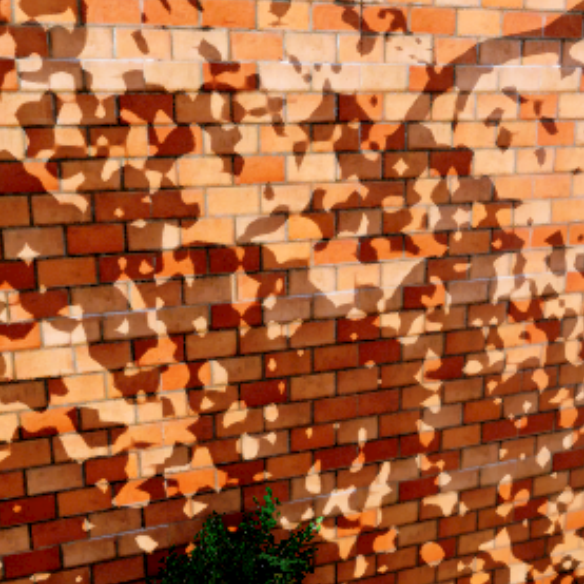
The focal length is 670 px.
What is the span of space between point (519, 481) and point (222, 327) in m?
2.01

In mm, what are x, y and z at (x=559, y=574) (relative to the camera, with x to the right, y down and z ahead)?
(1510, 1672, 4180)

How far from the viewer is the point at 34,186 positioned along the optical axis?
257 centimetres

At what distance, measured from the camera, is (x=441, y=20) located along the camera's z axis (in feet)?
11.2

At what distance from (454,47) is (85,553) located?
9.37ft

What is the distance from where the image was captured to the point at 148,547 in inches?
115

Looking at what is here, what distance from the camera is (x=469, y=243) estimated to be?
11.9ft

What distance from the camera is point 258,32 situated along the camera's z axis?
2982mm

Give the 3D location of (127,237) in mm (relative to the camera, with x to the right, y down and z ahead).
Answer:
(-698, -222, 2769)

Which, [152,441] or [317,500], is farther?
[317,500]

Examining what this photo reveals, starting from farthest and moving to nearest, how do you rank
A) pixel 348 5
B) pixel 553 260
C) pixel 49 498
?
pixel 553 260 → pixel 348 5 → pixel 49 498

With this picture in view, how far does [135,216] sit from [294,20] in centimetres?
107

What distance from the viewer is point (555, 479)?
13.4 feet

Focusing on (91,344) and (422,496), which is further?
(422,496)

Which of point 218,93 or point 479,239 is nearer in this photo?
point 218,93

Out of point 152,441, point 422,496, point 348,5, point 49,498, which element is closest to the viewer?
point 49,498

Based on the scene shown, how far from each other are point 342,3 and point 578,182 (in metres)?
1.60

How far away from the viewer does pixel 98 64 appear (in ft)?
8.73

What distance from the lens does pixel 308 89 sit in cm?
312

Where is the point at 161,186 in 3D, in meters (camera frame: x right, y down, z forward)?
(-0.56, -0.43, 2.83)

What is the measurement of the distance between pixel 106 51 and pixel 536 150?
2198 mm

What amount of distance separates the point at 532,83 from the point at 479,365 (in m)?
1.39

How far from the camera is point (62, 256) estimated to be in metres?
2.64
